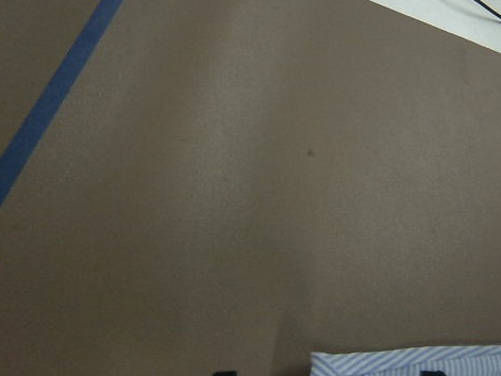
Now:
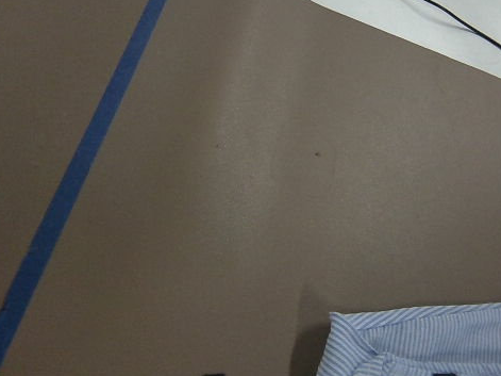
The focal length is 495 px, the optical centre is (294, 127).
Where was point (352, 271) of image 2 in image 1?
[347, 298]
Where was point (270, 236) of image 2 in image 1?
[245, 252]
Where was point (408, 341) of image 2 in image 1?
out of view
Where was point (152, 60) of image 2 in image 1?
[115, 39]
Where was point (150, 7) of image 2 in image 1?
out of view
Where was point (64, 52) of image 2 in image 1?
[10, 28]
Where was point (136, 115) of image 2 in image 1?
[89, 102]
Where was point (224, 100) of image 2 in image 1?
[200, 87]
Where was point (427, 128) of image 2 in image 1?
[447, 125]
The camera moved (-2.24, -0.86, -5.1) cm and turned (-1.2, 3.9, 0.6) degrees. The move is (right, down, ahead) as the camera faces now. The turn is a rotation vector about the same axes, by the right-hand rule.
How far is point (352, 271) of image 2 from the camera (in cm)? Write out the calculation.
In image 1: (347, 298)
Lens distortion: small
Without the rotation = (347, 298) rotated by (1.2, -3.9, -0.6) degrees = (315, 285)
Shift in x = 315 - 352 = -37 px
Pixels from centre = 315 - 294 = 21 px
Depth = (focal length * move right - pixels from centre * move ahead) / shift = (495 * (-2.24) - 21 * (-5.1)) / (-37) = (-1108.8 - (-107.1)) / (-37) = -1001.7 / (-37) = 27.1 cm
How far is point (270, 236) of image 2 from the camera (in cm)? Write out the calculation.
In image 1: (245, 252)
Lens distortion: small
Without the rotation = (245, 252) rotated by (1.2, -3.9, -0.6) degrees = (212, 243)
Shift in x = 212 - 270 = -58 px
Pixels from centre = 212 - 294 = -82 px
Depth = (focal length * move right - pixels from centre * move ahead) / shift = (495 * (-2.24) - (-82) * (-5.1)) / (-58) = (-1108.8 - 418.2) / (-58) = -1527 / (-58) = 26.3 cm
